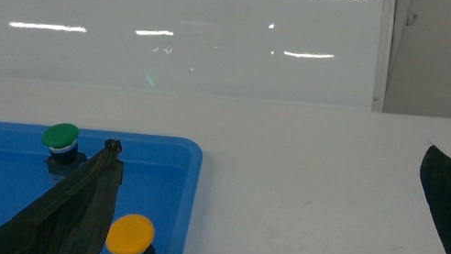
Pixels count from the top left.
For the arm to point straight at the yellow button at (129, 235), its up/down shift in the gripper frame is 19 centimetres down.
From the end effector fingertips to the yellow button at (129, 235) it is 24 centimetres.
